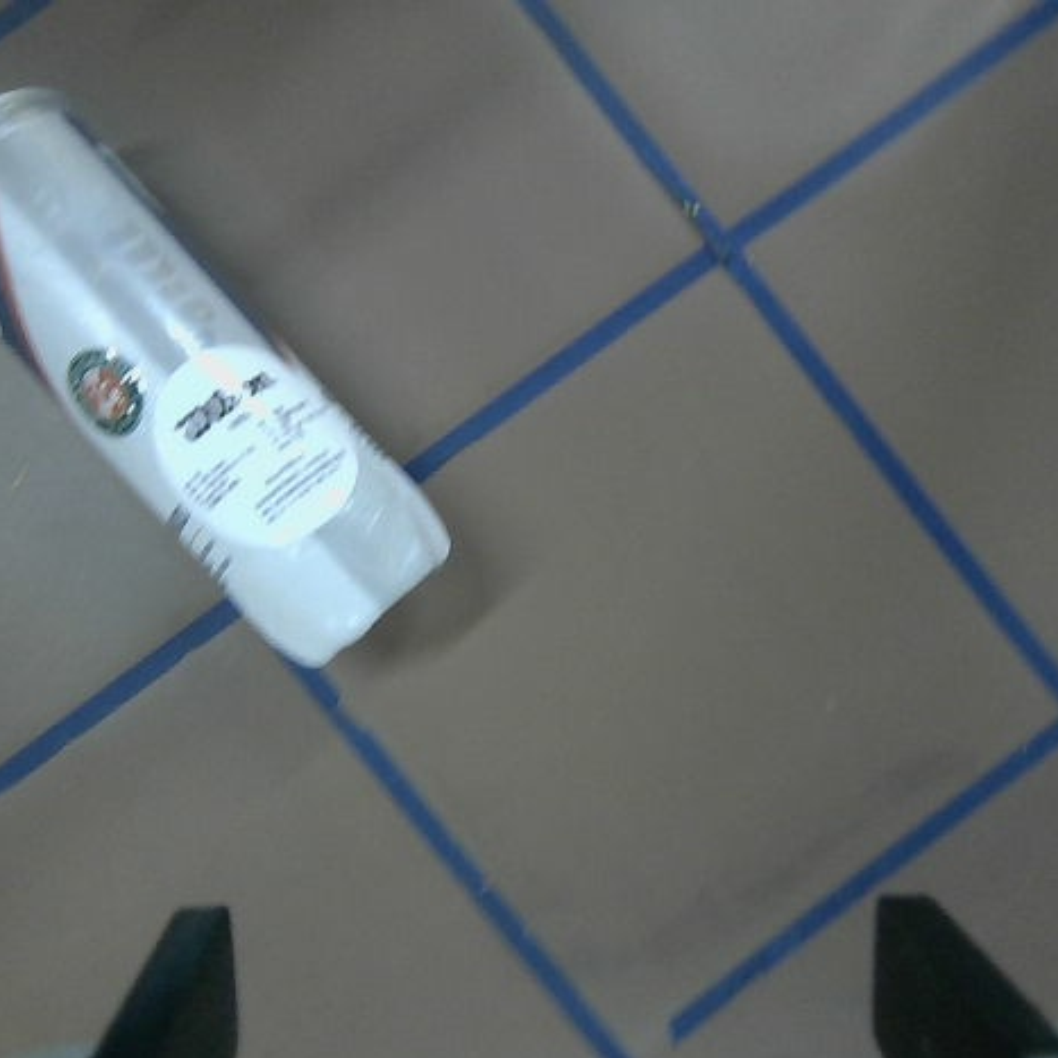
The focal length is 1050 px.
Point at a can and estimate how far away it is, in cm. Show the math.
Position in the image: (173, 386)
Edge pixels: (88, 438), (237, 306)
Size in the image = sqrt((237 - 88)^2 + (438 - 306)^2) = 199 px
Real size ≈ 6.7 cm
Distance from the camera = focal length * real size / size in the image = 1050 * 6.7 / 199 = 35.4 cm
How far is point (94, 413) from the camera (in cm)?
34.8
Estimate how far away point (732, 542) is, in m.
0.423
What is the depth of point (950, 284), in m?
0.430
